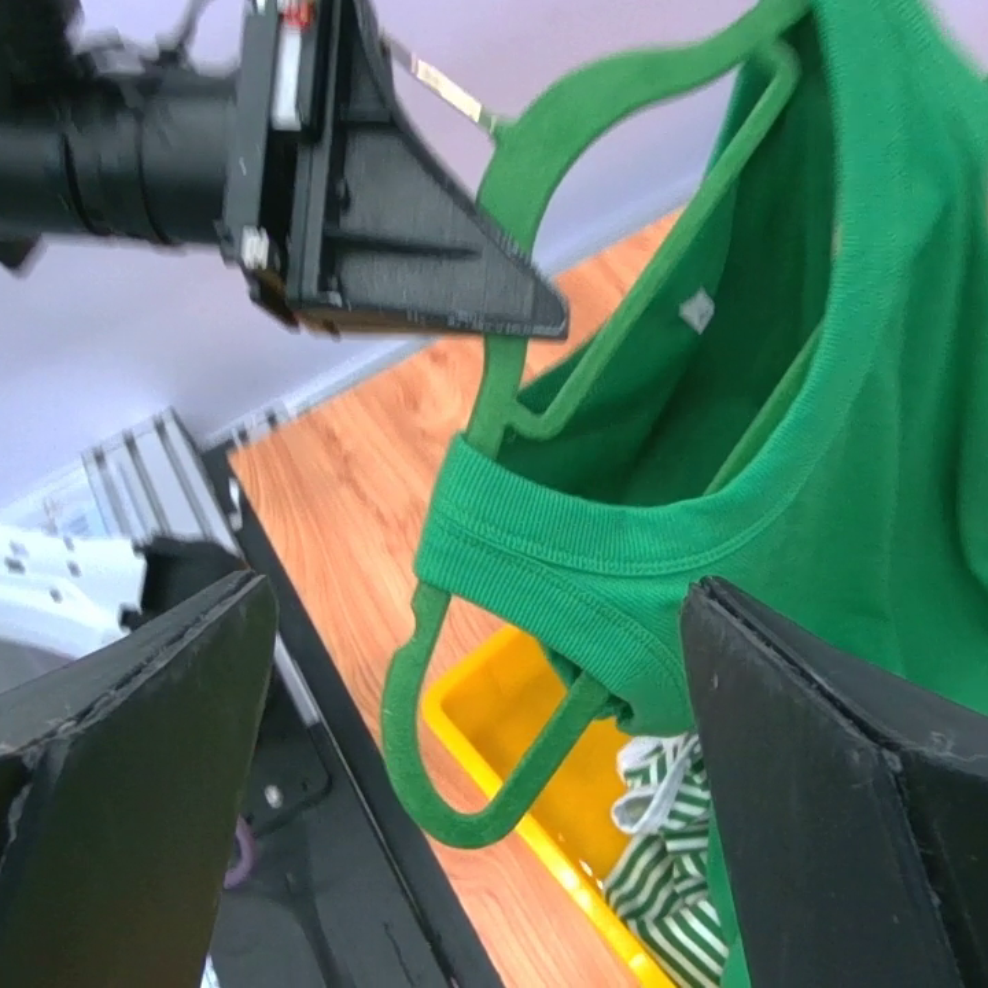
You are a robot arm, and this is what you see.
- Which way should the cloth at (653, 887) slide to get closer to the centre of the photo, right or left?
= left
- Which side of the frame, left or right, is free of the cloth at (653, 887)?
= left
